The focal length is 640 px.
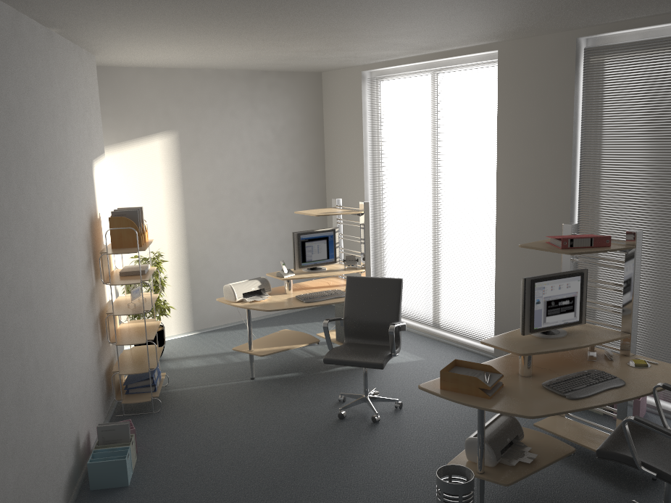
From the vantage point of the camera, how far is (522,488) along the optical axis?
4.05 m

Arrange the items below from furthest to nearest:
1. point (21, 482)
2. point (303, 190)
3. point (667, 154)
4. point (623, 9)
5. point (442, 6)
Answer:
point (303, 190), point (667, 154), point (623, 9), point (442, 6), point (21, 482)

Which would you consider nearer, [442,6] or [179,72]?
[442,6]

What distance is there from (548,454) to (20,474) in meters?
2.97

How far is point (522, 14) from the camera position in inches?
173

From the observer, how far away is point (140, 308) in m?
5.28

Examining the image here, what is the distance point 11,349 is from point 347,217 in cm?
520

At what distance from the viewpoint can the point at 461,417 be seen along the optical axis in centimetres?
509

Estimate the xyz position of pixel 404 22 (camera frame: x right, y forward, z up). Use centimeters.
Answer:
(49, 455, 161)

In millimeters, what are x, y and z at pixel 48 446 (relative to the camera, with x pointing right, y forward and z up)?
(-1663, 3714, -1129)

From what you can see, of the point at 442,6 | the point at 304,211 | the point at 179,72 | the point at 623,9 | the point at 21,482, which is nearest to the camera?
the point at 21,482

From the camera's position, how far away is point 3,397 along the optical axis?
3072 mm

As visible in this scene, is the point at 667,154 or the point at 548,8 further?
the point at 667,154

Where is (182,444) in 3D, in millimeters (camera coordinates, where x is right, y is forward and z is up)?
(-1138, 4781, -1441)

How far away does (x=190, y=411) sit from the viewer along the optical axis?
5.36m

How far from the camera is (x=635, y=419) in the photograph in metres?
3.23

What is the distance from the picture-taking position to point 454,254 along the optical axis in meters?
6.86

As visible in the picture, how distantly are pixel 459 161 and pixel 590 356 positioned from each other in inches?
109

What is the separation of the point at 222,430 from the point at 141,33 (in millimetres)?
3023

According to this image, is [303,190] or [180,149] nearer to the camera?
[180,149]

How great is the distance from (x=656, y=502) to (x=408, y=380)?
2.39 meters

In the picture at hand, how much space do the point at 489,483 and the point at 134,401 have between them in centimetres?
288

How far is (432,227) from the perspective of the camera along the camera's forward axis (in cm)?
691
